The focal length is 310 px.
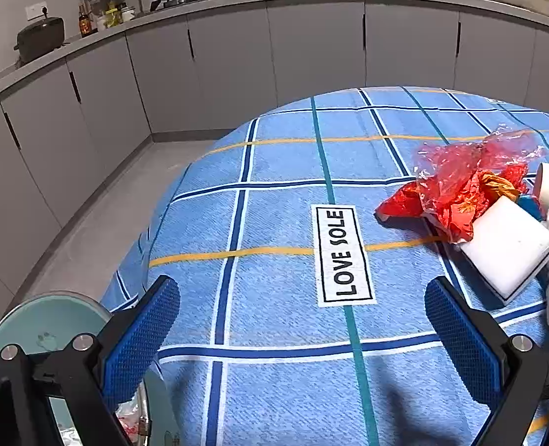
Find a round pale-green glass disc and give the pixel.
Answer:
(38, 319)

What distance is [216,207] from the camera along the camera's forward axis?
265mm

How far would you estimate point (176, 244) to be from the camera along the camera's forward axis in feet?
0.79

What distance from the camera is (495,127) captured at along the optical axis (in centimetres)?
32.6

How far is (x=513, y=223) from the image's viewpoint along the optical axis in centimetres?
16.1

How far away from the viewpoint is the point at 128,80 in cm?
142.0

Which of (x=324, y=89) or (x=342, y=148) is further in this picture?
(x=324, y=89)

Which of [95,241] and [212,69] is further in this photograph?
[212,69]

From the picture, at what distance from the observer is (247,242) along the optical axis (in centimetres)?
23.2

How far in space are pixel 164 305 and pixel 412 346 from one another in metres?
0.14

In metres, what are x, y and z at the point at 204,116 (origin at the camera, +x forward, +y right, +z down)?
(1.575, -0.392, -0.575)

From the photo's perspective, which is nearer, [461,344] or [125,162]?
[461,344]

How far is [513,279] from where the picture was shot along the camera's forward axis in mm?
147

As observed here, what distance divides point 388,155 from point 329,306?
191mm

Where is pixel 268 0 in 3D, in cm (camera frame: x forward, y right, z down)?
(107.2, -4.8, -95.7)

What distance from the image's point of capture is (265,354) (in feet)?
0.54

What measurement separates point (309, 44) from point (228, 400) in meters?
1.38

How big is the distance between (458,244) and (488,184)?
0.06 metres
